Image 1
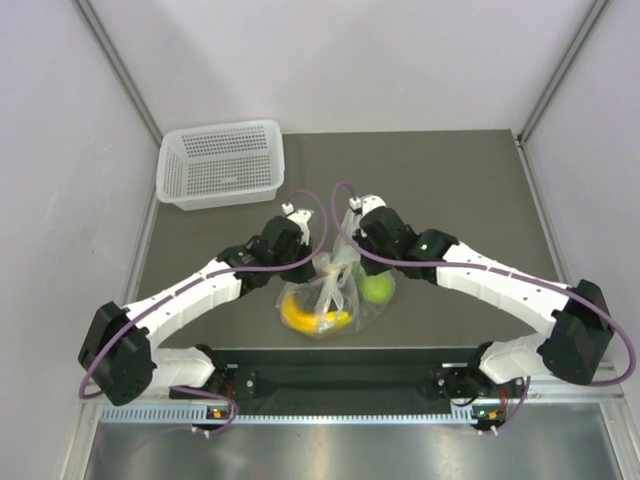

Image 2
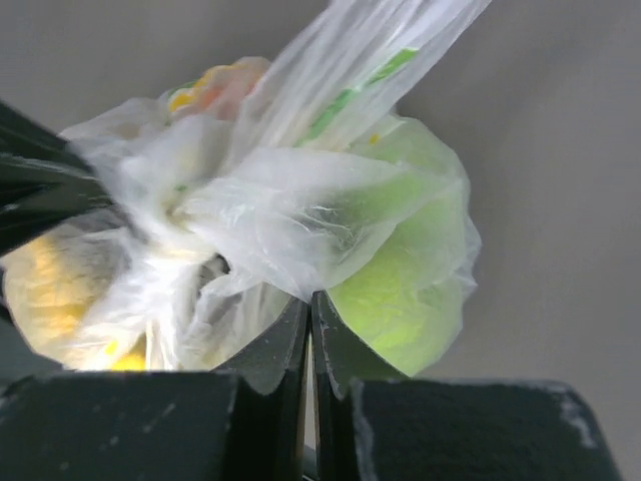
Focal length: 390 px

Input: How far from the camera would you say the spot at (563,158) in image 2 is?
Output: About 0.253 meters.
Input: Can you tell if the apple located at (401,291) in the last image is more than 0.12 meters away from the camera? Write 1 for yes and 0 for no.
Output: 1
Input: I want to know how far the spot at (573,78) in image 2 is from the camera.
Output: About 0.245 meters.
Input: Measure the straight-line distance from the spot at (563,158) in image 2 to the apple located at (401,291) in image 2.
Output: About 0.148 meters.
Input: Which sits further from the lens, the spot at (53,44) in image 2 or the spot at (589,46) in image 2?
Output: The spot at (53,44) in image 2.
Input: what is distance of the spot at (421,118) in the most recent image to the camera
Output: About 0.260 meters.
